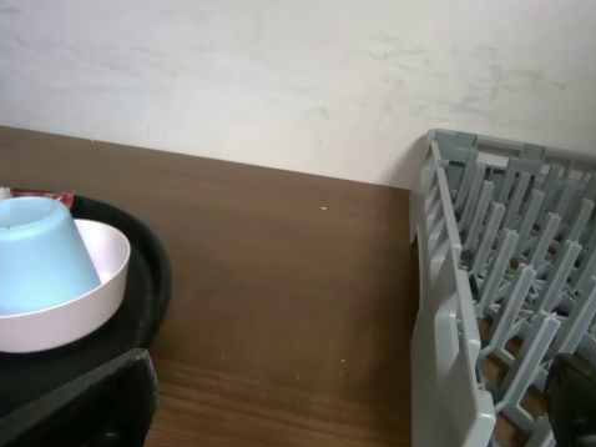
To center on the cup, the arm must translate left.
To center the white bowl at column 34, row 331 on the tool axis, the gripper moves 207 millimetres left and 104 millimetres down.
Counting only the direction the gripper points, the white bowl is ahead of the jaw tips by 138 millimetres.
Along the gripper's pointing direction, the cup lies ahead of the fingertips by 152 millimetres.
